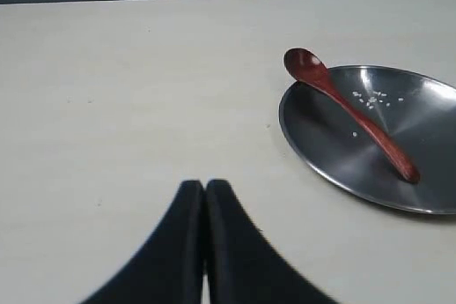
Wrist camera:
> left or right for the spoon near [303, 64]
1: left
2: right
2
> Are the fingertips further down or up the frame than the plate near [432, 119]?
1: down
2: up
1
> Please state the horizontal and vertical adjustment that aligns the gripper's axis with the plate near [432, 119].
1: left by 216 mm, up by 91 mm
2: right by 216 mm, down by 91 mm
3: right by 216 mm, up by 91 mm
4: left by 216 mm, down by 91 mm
2
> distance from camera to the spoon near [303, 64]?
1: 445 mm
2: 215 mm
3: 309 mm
1
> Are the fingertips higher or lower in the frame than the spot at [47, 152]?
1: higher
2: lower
2
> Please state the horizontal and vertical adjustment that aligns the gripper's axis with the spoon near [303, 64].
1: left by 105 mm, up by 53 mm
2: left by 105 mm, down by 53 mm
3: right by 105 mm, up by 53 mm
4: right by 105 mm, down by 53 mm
4
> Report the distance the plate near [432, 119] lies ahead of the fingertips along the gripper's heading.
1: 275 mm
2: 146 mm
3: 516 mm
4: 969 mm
1
